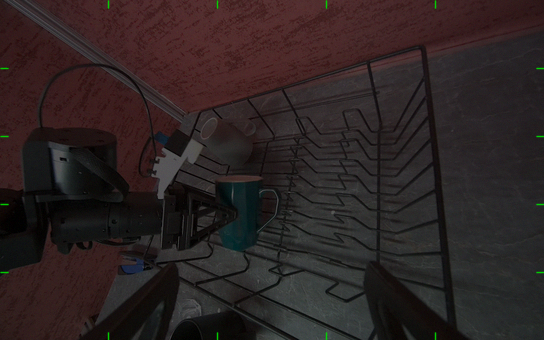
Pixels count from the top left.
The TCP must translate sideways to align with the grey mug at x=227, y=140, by 8.4 cm left.
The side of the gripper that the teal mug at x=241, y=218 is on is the left.
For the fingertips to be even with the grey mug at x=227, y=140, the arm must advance 32.7 cm.
